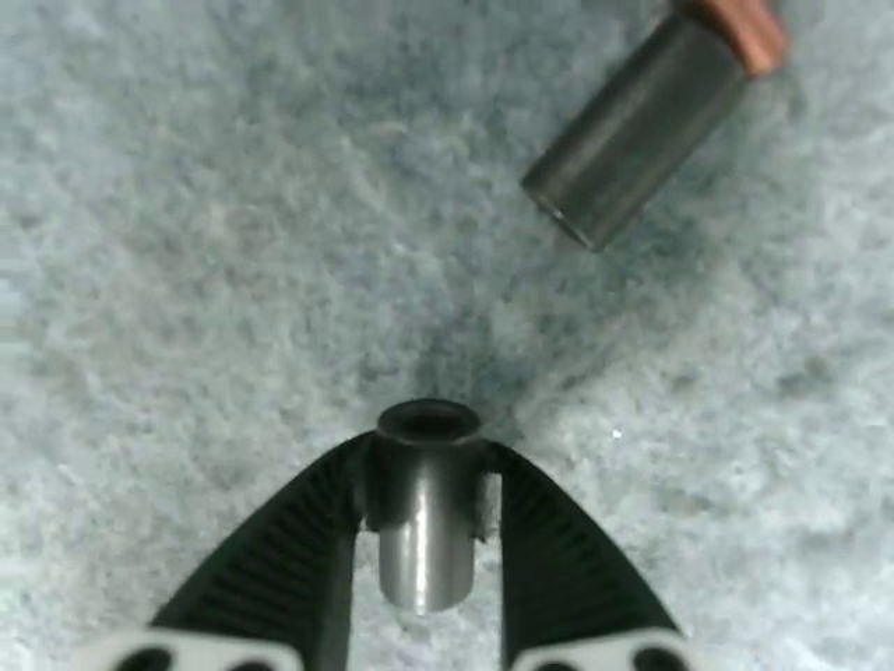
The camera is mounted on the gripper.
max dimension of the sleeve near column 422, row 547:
4 cm
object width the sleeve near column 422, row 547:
2 cm
